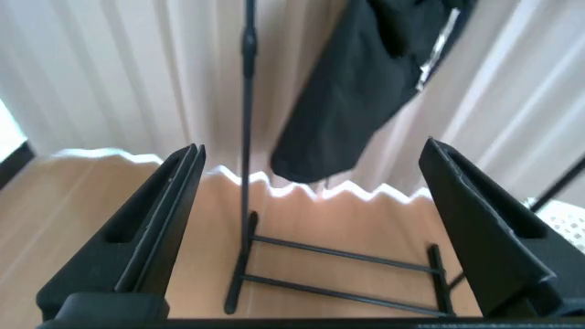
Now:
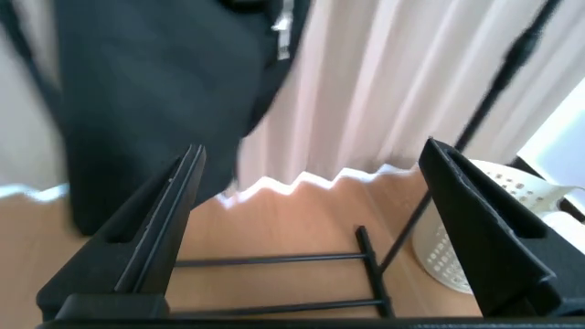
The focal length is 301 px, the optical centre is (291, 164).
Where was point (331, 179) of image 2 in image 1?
[409, 195]
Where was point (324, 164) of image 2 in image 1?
[406, 180]
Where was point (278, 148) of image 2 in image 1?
[369, 158]
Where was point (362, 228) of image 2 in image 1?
[435, 246]
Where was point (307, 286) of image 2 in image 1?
[378, 285]
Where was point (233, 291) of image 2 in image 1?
[314, 274]
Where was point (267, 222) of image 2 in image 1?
[346, 221]
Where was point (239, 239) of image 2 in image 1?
[321, 231]
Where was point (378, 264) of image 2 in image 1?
[447, 282]
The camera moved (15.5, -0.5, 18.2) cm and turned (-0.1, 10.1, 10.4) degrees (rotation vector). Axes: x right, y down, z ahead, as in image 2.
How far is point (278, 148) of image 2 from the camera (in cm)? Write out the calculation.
In image 1: (369, 158)
Lens distortion: small
Without the rotation = (369, 158) rotated by (0.1, -10.1, -10.4) degrees = (312, 149)
Shift in x = 312 − 278 = 34 px
Pixels from centre = 312 − 291 = 21 px
Depth = (focal length × move right − pixels from centre × move ahead) / shift = (301 × 15.5 − 21 × 18.2) / 34 = (4665.5 − 382.2) / 34 = 4283.3 / 34 = 126.0 cm
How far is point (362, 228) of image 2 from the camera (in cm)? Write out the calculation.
In image 1: (435, 246)
Lens distortion: small
Without the rotation = (435, 246) rotated by (0.1, -10.1, -10.4) degrees = (386, 219)
Shift in x = 386 − 362 = 24 px
Pixels from centre = 386 − 291 = 95 px
Depth = (focal length × move right − pixels from centre × move ahead) / shift = (301 × 15.5 − 95 × 18.2) / 24 = (4665.5 − 1729) / 24 = 2936.5 / 24 = 122.4 cm
